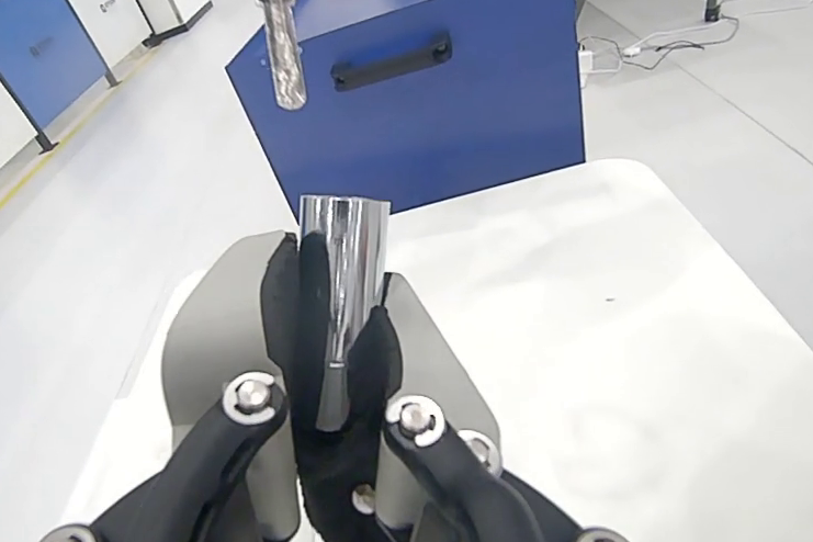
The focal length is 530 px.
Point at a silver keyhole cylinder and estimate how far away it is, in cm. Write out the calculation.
Position in the image: (353, 228)
Opposite edges: (334, 429), (345, 196)
Span in the image = sqrt((345 - 334)^2 + (429 - 196)^2) = 233 px
Physical span ≈ 5.0 cm
Depth = focal length * physical span / span in the image = 530 * 5.0 / 233 = 11.4 cm
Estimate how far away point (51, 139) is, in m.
4.27
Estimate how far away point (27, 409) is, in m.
1.64
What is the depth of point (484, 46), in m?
0.59
